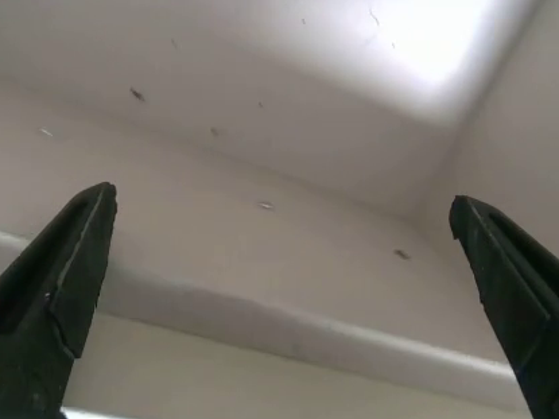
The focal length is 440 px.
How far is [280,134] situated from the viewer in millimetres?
256

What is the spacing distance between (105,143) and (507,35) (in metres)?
0.221

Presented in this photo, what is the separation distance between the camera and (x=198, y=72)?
23.4 centimetres

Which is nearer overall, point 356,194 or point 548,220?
point 548,220

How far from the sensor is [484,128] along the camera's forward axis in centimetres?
25.2

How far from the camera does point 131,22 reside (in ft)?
0.716

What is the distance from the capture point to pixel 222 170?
0.234m

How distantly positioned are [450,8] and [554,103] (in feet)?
0.240

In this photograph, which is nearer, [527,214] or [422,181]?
[527,214]

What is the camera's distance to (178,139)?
246 mm

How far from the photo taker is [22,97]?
8.26 inches

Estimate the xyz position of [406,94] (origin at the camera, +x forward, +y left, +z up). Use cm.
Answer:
(25.8, -7.2, 6.6)

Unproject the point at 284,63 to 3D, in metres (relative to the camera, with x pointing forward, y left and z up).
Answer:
(0.241, -0.002, 0.079)

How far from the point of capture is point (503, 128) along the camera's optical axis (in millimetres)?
239

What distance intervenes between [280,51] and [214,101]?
44 millimetres

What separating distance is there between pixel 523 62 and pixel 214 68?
0.535 ft

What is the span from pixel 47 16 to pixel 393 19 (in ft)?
0.580

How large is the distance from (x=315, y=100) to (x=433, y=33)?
7.1 cm

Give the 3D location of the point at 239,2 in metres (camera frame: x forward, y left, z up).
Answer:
(0.224, 0.021, 0.105)

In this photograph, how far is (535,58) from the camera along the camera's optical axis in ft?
0.764

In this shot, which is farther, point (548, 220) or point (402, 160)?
point (402, 160)
